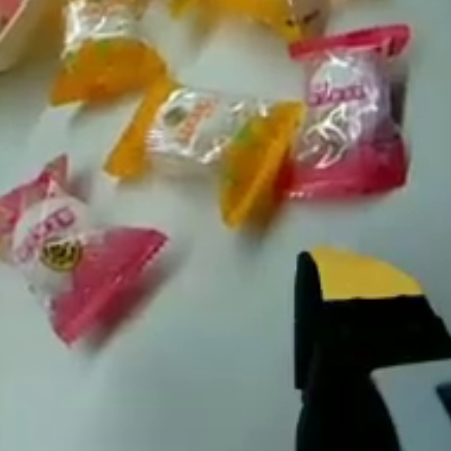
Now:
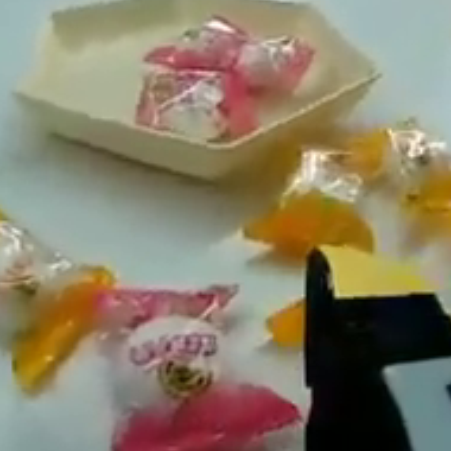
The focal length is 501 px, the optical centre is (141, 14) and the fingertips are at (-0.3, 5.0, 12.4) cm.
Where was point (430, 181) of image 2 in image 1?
out of view
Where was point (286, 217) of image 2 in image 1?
[76, 73]
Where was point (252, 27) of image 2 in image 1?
out of view
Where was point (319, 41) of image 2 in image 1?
out of view
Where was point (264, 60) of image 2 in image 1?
out of view
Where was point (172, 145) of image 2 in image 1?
out of view
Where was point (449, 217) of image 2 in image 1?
out of view
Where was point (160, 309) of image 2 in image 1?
[21, 205]
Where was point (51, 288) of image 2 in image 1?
out of view
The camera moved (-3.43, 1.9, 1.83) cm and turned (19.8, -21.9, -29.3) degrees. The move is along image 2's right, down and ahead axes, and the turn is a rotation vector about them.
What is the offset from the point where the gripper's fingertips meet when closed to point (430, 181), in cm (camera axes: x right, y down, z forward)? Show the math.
Same point in image 1: out of view, so can't triangulate
Estimated depth ≈ 17.7 cm
Right of the camera ≈ 12.2 cm
Down from the camera ≈ 7.1 cm
From the fingertips = (right, down, depth) − fingertips = (12.2, 7.1, 17.7) − (-0.3, 5.0, 12.4) = (12.5, 2.1, 5.3) cm
Between the fingers? no
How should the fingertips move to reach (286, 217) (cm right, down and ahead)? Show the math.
Same point in image 1: (76, 73)
Lens distortion: too large to triangulate
Estimated depth ≈ 16.9 cm
Right of the camera ≈ 5.4 cm
Down from the camera ≈ 7.5 cm
From the fingertips = (right, down, depth) − fingertips = (5.4, 7.5, 16.9) − (-0.3, 5.0, 12.4) = (5.7, 2.5, 4.5) cm
Between the fingers? no
